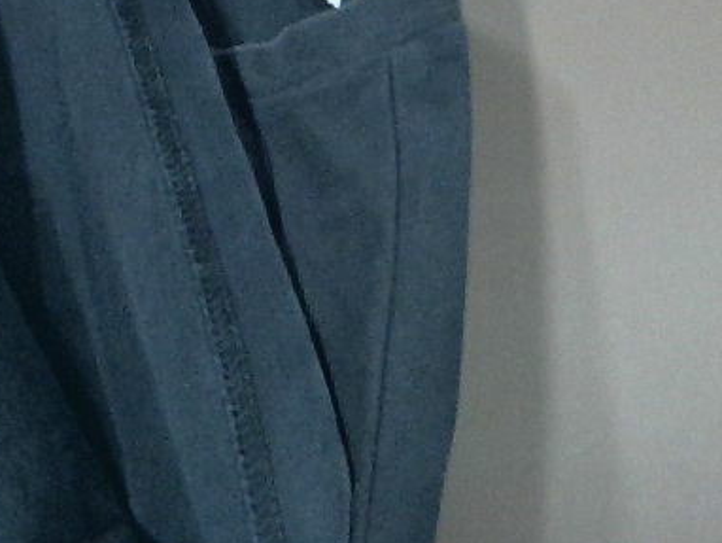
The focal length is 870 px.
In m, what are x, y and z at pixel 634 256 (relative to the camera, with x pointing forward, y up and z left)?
(0.204, 0.004, -0.061)

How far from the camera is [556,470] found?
7.57 inches

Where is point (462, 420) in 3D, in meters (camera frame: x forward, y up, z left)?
(0.202, -0.034, -0.023)

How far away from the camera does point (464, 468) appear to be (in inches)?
7.83

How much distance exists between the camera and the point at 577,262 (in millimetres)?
205

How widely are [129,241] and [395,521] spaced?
0.092m

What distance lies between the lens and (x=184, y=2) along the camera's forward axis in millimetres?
228

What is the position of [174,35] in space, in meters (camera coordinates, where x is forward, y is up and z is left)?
(0.226, 0.062, 0.049)

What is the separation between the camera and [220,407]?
0.200m

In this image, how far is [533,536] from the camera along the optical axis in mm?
190

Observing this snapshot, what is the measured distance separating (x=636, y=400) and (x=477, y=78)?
86mm

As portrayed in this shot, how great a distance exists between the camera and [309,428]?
195mm

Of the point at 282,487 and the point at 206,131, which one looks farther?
the point at 206,131

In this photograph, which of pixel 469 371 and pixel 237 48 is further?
pixel 237 48

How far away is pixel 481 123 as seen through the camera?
0.716 feet

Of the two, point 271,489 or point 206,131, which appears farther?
point 206,131

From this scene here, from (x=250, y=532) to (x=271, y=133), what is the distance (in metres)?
0.098

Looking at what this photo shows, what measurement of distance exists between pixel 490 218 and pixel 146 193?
0.085 metres

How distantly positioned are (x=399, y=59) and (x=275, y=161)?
0.040 m

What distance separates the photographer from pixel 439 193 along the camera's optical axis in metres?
0.206

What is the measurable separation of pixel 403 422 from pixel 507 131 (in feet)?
0.248
